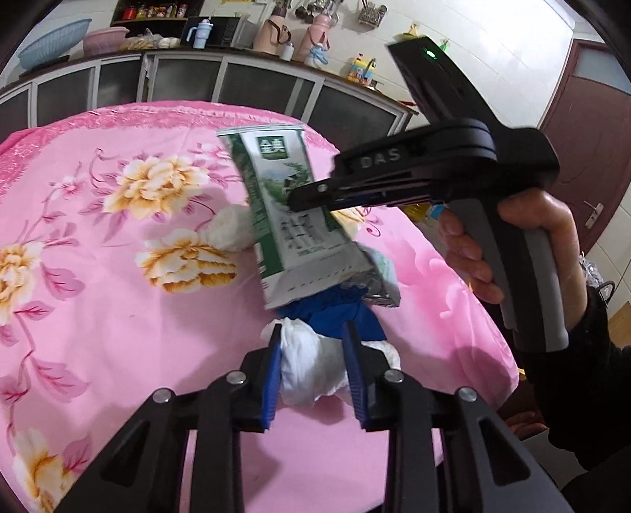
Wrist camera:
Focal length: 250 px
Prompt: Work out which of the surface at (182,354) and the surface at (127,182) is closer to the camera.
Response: The surface at (182,354)

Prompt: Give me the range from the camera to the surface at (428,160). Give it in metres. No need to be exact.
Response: 0.10 m

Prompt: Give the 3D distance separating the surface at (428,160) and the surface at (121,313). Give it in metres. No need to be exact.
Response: 0.20 m

